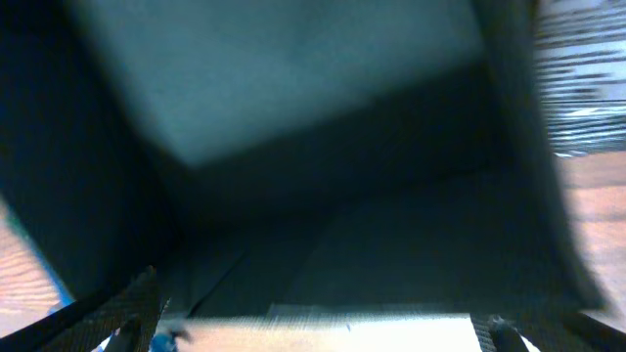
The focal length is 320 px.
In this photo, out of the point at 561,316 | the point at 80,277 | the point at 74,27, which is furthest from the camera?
the point at 74,27

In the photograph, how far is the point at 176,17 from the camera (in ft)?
0.502

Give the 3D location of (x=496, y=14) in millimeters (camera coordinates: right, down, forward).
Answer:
(63, -55, 107)

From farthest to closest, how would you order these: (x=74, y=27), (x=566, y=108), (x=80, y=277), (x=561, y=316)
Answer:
1. (x=74, y=27)
2. (x=80, y=277)
3. (x=566, y=108)
4. (x=561, y=316)

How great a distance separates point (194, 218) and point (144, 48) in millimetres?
102

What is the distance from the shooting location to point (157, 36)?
16.1 centimetres

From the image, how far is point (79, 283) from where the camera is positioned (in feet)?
0.479

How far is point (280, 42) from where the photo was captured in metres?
0.139

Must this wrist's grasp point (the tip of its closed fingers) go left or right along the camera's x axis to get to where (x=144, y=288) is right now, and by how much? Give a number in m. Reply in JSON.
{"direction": "left", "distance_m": 0.044}

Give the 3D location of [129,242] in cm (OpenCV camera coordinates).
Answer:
(-9.8, 3.7, 17.2)

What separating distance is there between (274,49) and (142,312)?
0.369 ft

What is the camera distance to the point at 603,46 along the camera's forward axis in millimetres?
102

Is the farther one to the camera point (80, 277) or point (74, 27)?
point (74, 27)

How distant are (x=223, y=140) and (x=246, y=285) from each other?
0.080 meters

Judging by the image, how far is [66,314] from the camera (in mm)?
63

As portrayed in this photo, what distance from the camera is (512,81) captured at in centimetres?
11.3

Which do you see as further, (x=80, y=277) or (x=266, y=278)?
(x=80, y=277)

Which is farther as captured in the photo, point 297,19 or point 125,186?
point 125,186

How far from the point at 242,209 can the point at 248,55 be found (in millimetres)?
86

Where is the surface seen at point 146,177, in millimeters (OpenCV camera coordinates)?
(-98, 2, 189)

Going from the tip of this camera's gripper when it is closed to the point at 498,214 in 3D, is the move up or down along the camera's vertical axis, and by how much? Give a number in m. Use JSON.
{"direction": "up", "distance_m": 0.022}

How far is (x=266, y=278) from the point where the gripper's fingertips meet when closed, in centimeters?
3.5

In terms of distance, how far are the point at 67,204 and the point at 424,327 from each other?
19.3cm

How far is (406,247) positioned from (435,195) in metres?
0.032

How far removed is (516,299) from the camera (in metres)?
0.075

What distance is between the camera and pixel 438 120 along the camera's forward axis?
128mm

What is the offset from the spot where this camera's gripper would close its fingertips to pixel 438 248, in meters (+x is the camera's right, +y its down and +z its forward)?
(0.041, -0.011, 0.006)
